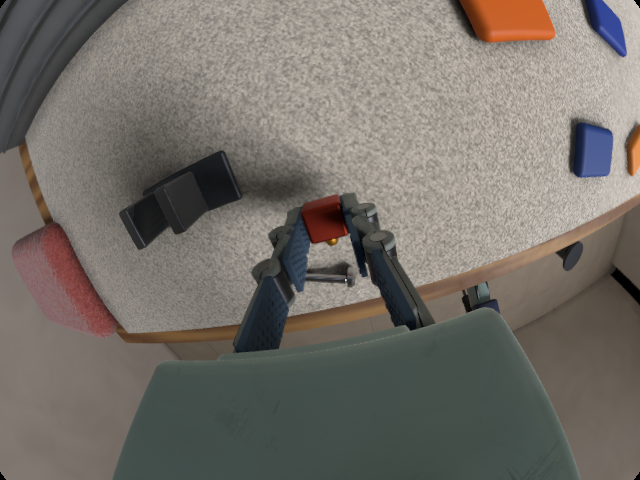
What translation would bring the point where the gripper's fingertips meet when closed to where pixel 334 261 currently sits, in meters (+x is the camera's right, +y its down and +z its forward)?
(0.012, 0.033, 0.085)

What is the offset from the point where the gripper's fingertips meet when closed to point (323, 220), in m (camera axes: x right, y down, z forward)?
(-0.001, -0.004, -0.002)

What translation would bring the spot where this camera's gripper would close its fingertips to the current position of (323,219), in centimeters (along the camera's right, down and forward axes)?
(-0.1, -0.4, -0.3)

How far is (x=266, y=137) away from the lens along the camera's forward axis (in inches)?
7.62

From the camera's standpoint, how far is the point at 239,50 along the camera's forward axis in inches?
6.03

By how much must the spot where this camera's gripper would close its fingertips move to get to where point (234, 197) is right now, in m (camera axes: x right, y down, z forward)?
(-0.086, -0.030, 0.046)

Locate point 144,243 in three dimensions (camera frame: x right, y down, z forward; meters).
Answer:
(-0.152, 0.003, 0.168)

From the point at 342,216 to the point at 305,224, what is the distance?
0.088 feet

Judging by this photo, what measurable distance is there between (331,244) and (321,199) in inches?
1.40

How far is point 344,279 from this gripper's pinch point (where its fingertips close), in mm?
93

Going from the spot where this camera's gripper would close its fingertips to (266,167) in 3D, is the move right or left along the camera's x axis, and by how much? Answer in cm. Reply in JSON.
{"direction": "left", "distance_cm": 5.3}

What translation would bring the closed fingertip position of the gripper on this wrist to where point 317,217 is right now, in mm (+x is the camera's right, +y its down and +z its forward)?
(-6, -6, -3)

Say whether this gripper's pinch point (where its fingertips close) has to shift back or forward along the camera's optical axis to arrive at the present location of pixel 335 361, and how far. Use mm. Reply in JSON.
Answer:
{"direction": "back", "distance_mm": 127}

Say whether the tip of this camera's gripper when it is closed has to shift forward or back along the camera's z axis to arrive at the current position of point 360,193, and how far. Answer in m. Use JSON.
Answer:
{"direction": "forward", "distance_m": 0.048}

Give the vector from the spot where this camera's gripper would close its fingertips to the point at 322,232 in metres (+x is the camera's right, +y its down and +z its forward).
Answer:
(-0.002, 0.005, 0.002)

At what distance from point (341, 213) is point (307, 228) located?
0.027 m

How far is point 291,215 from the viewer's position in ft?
0.564

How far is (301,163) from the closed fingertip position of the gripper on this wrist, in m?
0.071

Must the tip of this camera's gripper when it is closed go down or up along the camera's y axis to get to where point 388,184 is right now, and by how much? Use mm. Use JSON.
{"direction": "up", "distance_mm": 42}

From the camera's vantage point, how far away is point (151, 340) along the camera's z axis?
36.6 centimetres
